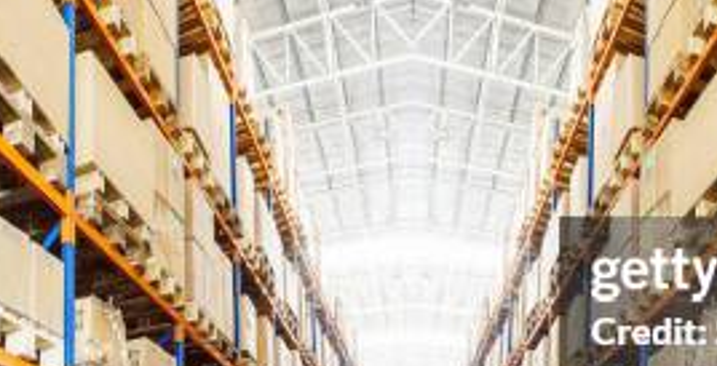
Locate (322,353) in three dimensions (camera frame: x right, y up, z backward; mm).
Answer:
(-472, -2251, -18996)

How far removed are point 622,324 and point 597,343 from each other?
1.02 meters

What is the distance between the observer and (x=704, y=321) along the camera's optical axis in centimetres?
752

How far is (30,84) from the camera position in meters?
5.93

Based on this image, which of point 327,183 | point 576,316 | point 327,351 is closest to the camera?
point 576,316

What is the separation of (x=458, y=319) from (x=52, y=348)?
36126 millimetres

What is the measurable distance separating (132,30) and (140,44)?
181 millimetres

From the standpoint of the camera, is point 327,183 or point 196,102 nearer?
point 196,102

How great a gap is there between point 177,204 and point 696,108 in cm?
316

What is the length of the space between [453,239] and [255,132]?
24.7 m

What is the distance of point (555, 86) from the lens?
2482 centimetres

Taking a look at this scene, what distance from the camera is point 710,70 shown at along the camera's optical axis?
7.28 m

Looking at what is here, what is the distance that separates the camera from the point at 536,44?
23.1 m

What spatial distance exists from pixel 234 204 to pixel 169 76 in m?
2.58

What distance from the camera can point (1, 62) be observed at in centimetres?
561

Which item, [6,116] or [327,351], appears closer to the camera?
[6,116]

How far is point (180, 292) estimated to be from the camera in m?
8.32

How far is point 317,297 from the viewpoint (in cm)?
1776

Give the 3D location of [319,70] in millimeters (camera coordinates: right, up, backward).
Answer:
(-690, 2008, -25700)

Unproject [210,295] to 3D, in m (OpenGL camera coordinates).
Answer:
(-0.96, -0.72, -9.34)

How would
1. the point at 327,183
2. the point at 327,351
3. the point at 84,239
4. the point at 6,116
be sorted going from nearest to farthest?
the point at 6,116 < the point at 84,239 < the point at 327,351 < the point at 327,183

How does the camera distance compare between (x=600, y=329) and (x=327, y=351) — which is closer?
(x=600, y=329)

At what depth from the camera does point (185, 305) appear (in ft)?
28.1
